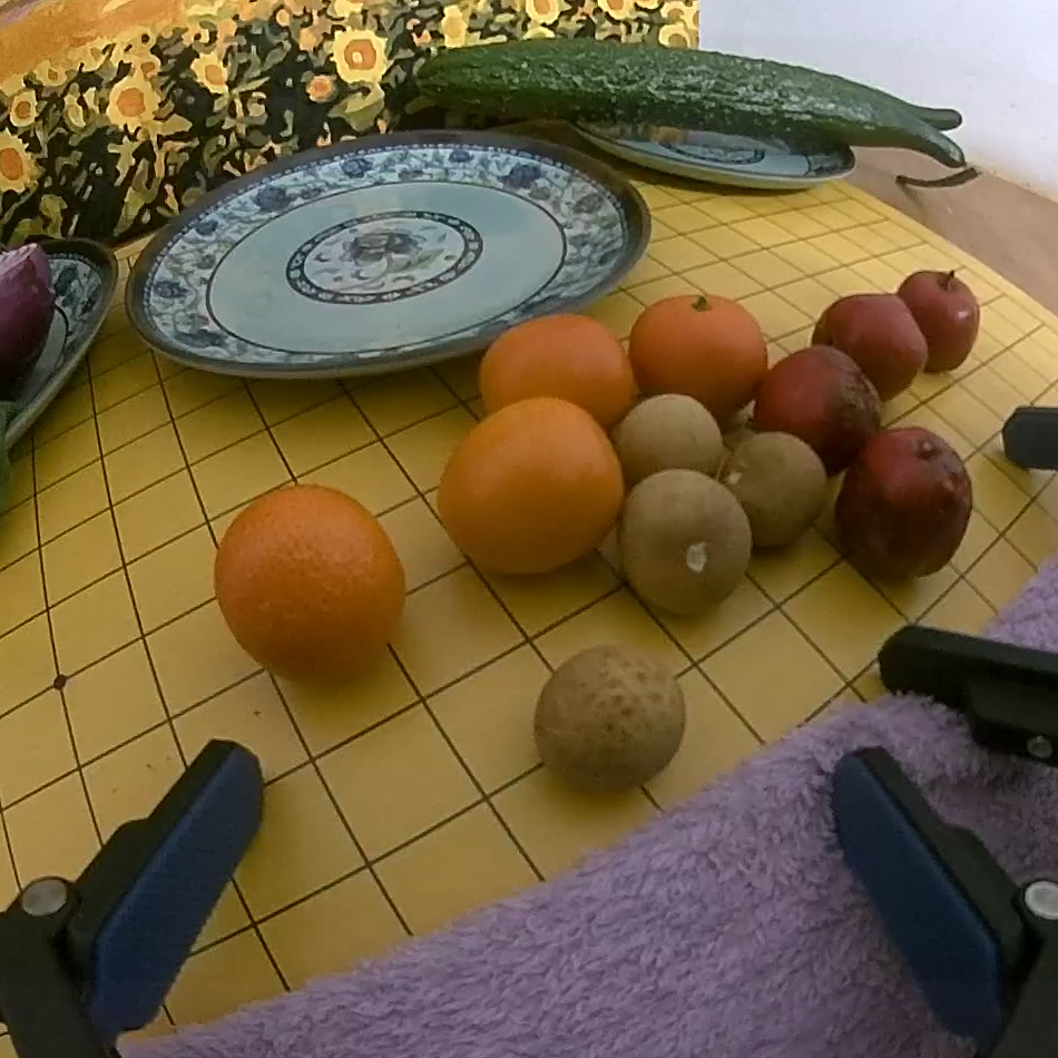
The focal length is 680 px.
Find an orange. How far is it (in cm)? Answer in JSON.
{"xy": [310, 583], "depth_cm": 10.4}
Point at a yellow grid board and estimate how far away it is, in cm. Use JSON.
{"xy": [19, 693], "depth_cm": 11.8}
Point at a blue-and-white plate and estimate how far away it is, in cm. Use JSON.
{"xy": [793, 160], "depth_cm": 28.8}
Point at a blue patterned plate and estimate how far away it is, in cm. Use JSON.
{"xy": [81, 271], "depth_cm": 20.4}
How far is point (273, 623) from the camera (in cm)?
10.2
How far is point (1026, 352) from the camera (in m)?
0.205
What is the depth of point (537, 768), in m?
0.116
